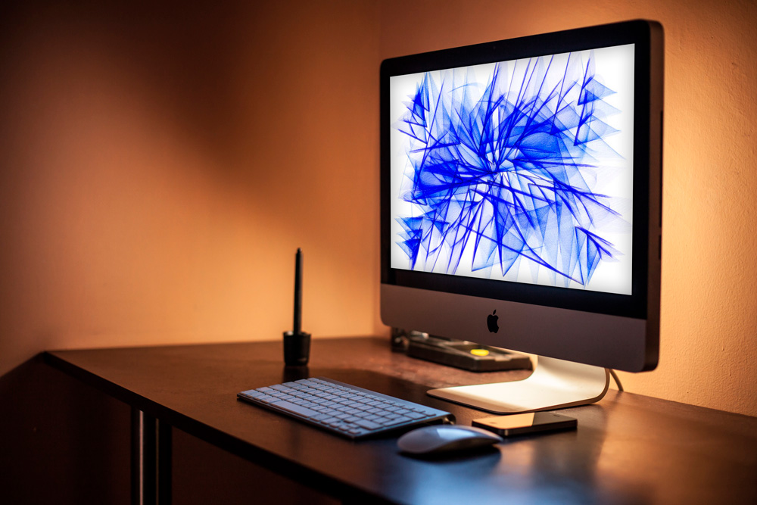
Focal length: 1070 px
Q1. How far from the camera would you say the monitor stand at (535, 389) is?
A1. 133.9 cm

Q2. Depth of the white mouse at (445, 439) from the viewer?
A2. 104.7 cm

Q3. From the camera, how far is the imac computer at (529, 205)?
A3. 127.0 cm

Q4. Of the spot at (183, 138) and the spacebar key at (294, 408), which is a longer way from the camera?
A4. the spot at (183, 138)

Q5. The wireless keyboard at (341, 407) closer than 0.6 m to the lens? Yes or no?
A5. no

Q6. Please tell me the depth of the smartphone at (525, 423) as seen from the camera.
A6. 114.9 cm

